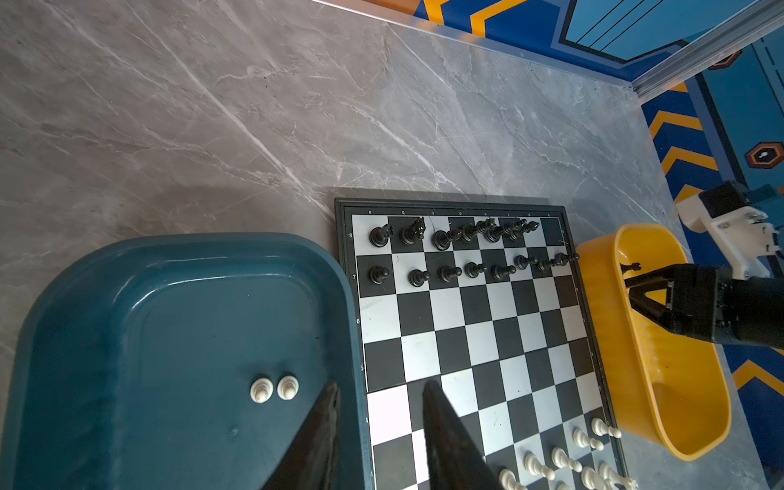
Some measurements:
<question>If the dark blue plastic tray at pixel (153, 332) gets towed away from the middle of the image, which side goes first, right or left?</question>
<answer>left</answer>
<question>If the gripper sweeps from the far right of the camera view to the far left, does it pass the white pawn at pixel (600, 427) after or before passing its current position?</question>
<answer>before</answer>
